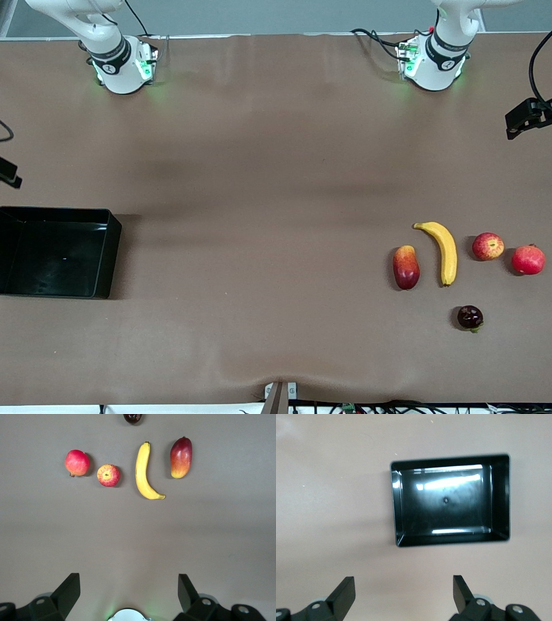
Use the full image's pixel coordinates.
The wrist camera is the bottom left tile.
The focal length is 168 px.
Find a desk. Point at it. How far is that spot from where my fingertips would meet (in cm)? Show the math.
Where the fingertips would meet: at (128, 582), depth: about 16.4 cm
Desk: at (138, 539), depth: about 63.7 cm
Ahead = object depth - fingertip depth = 63.7 - 16.4 = 47.3 cm
Right of the fingertips: about 0.8 cm
Down from the fingertips: about 1.5 cm
Distance = sqrt(ahead^2 + right^2 + down^2) = sqrt(47.3^2 + 0.8^2 + 1.5^2) = 47.3 cm
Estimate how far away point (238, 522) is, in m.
0.60
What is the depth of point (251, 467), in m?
0.55
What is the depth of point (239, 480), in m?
0.56
